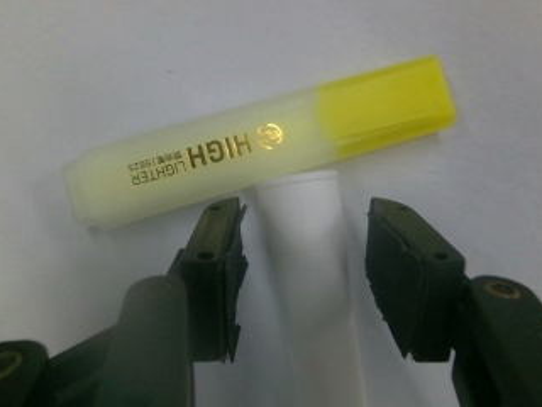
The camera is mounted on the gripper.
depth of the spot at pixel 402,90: 11 cm
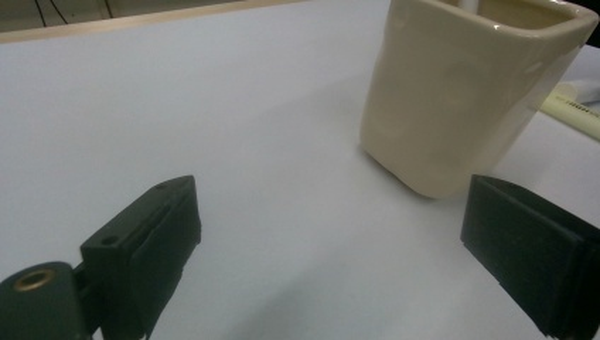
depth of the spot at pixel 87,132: 22 cm
